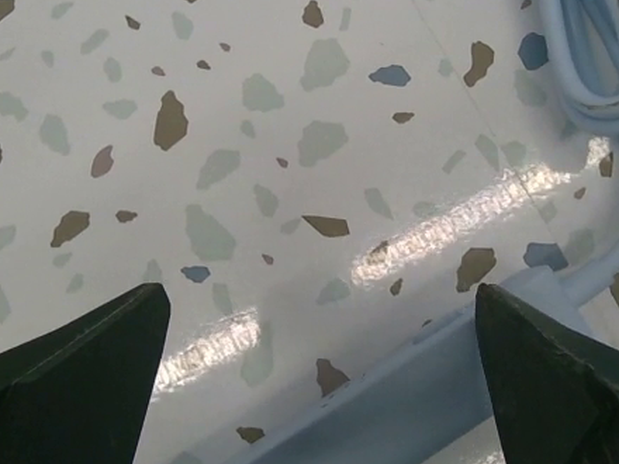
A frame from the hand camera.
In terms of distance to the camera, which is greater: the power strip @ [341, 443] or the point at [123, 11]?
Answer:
The point at [123, 11].
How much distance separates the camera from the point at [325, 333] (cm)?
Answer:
20.4 cm.
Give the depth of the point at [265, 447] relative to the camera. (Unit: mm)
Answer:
165 mm.
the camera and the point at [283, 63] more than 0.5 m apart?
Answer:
Nope.
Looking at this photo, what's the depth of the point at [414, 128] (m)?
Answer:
0.210 m.
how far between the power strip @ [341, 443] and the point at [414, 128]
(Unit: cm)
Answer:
11.7 cm.
